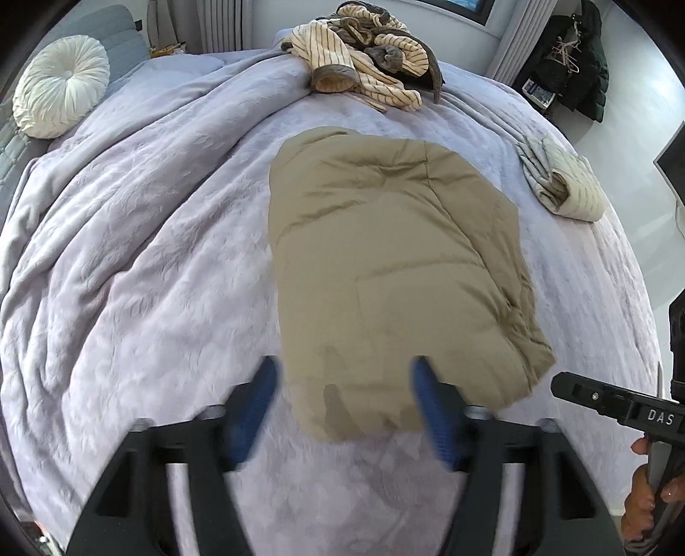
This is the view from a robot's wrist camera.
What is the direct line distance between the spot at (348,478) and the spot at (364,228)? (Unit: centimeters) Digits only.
25.0
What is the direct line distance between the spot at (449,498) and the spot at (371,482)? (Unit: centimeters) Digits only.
10.3
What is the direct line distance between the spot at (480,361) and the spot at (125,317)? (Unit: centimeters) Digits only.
40.1
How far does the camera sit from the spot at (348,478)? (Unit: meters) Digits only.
0.227
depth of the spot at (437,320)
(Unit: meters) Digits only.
0.183
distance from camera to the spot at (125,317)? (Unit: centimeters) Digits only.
25.8
